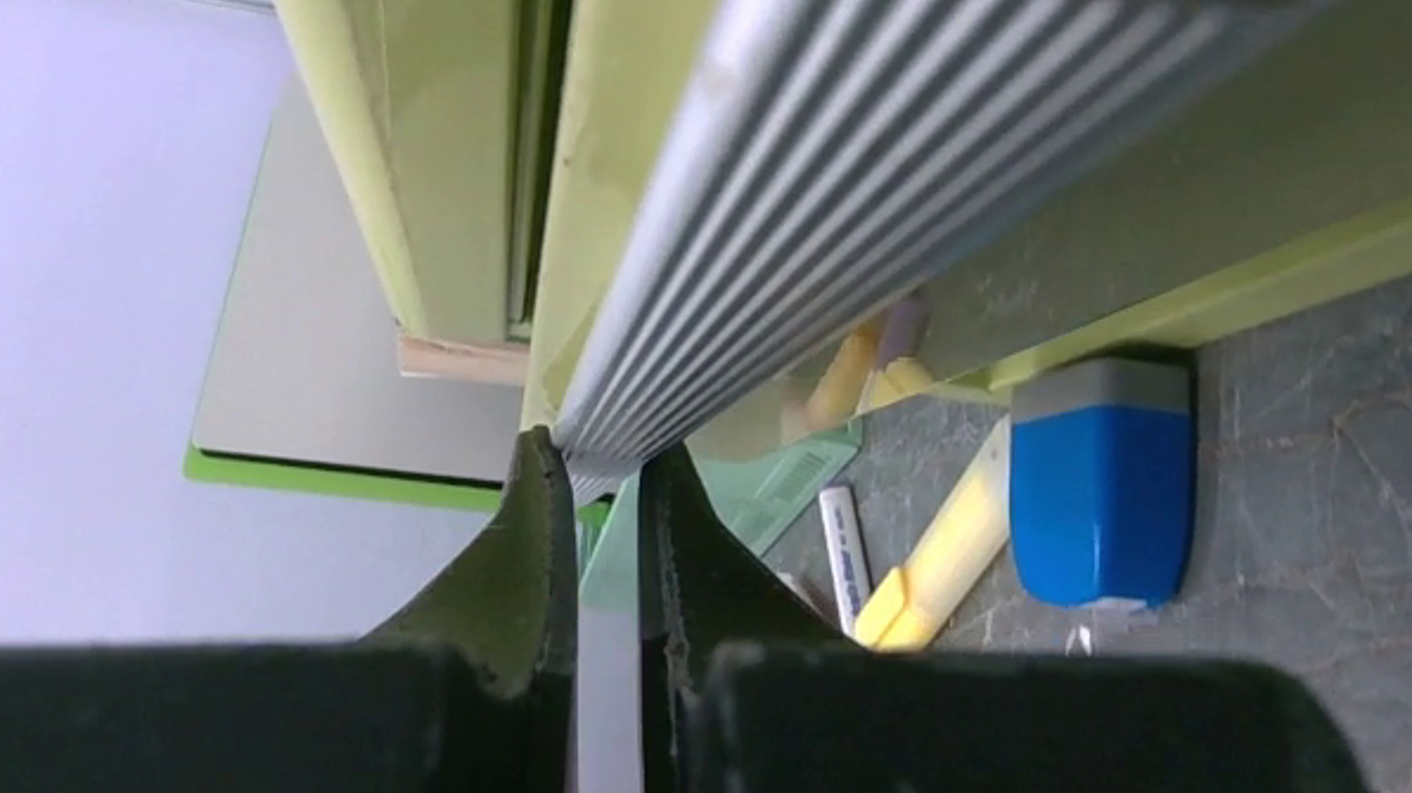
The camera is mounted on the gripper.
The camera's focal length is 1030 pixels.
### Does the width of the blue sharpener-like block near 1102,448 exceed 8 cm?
no

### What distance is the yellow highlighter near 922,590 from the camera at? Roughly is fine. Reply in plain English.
31 cm.

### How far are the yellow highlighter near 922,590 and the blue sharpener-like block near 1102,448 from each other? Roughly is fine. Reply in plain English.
Around 11 cm.

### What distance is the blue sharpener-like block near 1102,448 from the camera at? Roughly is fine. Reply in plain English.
Roughly 21 cm.

